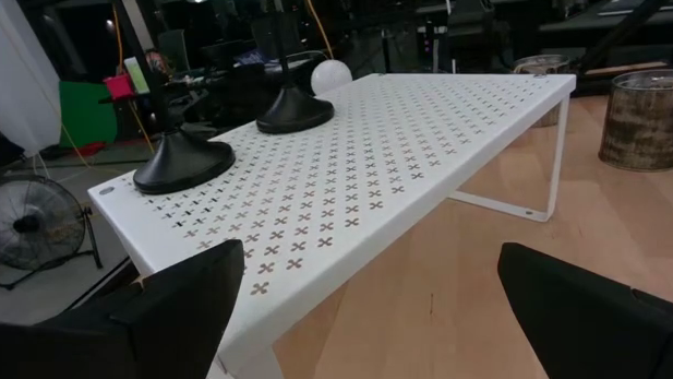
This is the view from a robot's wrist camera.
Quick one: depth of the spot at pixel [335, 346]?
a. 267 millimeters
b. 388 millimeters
a
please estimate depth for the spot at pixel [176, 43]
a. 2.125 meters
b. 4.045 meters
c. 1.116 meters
a
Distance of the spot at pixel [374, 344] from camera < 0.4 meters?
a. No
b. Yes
b
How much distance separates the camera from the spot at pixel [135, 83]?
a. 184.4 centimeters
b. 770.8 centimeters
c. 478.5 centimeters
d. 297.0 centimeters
a
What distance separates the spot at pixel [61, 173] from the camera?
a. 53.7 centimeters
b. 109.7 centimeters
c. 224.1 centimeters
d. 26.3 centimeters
c
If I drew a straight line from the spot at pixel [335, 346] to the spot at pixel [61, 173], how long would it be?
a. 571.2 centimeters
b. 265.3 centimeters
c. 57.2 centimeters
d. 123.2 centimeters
b
